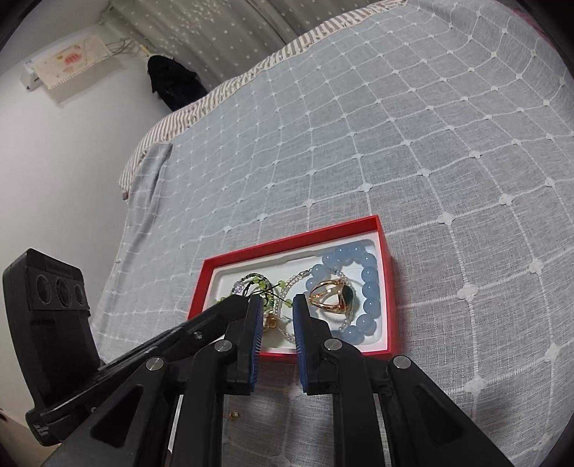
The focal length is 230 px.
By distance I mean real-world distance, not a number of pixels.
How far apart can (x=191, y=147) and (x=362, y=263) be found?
783 millimetres

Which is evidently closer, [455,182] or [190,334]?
[190,334]

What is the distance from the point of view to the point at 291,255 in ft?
0.617

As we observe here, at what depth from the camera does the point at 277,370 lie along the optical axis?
0.174m

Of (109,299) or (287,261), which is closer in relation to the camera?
(287,261)

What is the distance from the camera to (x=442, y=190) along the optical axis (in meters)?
0.184

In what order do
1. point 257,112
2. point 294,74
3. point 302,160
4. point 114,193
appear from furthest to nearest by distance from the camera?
point 114,193 → point 257,112 → point 294,74 → point 302,160

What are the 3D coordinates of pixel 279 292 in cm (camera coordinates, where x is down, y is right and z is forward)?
(4.7, -0.6, 17.6)

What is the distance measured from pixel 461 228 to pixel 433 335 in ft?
0.309

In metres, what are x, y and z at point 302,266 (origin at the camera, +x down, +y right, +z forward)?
(0.027, 0.012, 0.180)

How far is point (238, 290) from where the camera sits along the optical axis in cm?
20.0

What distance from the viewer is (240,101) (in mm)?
628

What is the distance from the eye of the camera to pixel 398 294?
0.160m

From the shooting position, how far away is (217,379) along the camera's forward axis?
0.058 metres

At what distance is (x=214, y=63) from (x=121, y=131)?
1209mm

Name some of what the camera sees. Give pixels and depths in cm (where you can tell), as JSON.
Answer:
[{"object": "red box", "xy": [384, 253], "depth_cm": 13.8}, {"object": "blue bead bracelet", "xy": [366, 285]}, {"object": "grey checked bed cover", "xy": [396, 142], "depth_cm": 26.6}, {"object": "gold ring", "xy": [331, 295]}]

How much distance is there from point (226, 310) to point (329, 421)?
0.116 meters

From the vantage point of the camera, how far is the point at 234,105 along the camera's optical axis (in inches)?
25.27
